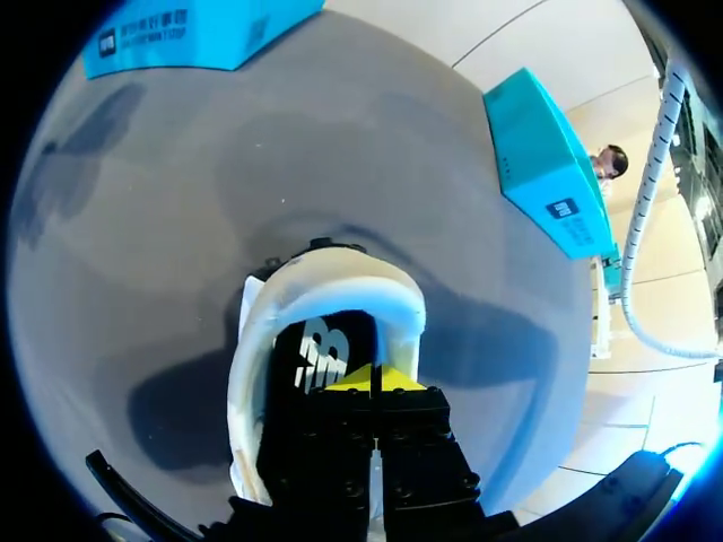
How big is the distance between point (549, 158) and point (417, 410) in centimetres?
36.2

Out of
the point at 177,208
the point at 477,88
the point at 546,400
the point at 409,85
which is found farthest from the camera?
the point at 477,88

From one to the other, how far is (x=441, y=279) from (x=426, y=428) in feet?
0.594

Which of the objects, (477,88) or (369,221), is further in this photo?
(477,88)

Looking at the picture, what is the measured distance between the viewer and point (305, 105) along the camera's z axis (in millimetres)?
188

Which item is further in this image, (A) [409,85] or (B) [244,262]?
(A) [409,85]

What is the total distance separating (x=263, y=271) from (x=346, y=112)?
7.39 inches

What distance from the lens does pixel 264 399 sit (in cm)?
8.3

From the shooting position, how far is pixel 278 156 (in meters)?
0.172

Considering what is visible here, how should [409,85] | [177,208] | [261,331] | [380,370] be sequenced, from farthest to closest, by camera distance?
[409,85]
[177,208]
[380,370]
[261,331]

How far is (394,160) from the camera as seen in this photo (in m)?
0.228

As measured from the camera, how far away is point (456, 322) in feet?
0.777

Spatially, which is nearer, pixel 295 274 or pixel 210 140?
pixel 295 274

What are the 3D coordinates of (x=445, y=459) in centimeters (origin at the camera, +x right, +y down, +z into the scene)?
(2.0, 5.3, 5.3)

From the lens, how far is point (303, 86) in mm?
189

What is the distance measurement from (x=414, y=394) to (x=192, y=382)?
6.11 inches

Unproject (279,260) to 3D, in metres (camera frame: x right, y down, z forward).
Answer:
(-0.072, -0.013, 0.164)

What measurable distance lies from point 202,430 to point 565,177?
1.616ft

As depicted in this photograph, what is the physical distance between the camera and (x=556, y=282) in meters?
0.393

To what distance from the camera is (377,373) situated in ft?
0.313

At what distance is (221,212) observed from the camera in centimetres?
14.6

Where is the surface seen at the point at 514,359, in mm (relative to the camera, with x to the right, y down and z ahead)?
(197, 118, 286)

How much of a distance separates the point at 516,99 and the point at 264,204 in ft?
1.537
